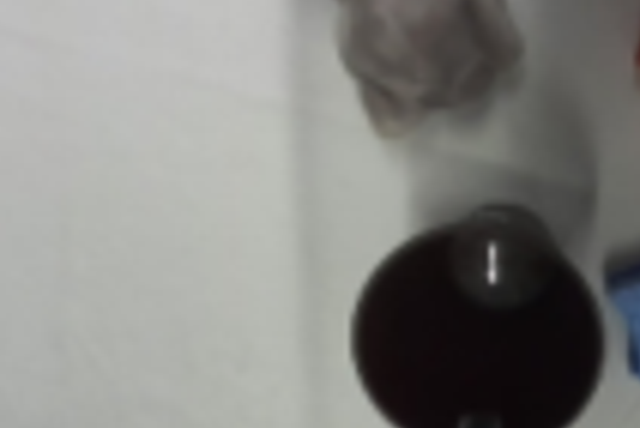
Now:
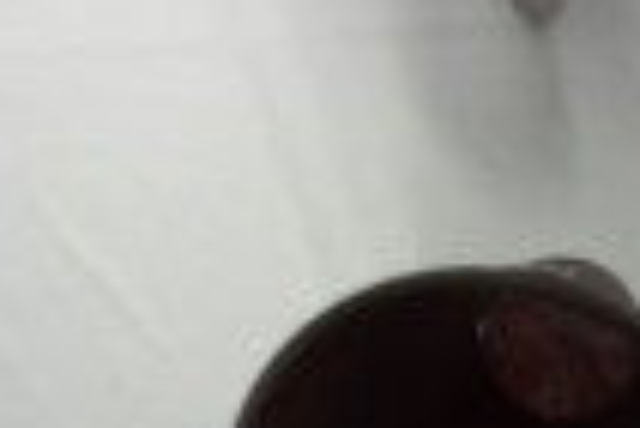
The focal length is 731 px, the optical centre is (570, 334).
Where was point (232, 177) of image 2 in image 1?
[34, 176]
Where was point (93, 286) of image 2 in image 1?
out of view
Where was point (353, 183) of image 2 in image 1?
[163, 225]
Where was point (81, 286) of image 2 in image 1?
out of view
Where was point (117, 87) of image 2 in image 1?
out of view
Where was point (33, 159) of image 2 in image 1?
out of view
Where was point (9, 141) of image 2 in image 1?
out of view
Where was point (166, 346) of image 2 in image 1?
out of view
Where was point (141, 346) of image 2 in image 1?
out of view
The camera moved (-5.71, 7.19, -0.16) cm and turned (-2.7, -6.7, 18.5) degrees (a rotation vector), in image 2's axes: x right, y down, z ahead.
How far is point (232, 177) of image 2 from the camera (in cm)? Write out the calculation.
In image 1: (34, 176)
Lens distortion: small
Without the rotation = (34, 176) rotated by (2.7, 6.7, -18.5) degrees = (127, 307)
Disparity in y = 307 − 177 = 130 px
Pixels from centre = 307 − 334 = -27 px
Depth = (focal length × move down − pixels from centre × move ahead) ÷ disparity = (731 × 7.19 − (-27) × (-0.16)) ÷ 130 = (5255.89 − 4.32) ÷ 130 = 5251.57 ÷ 130 = 40.4 cm
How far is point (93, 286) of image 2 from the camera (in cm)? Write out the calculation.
In image 1: out of view, so can't triangulate
Depth ≈ 42.9 cm
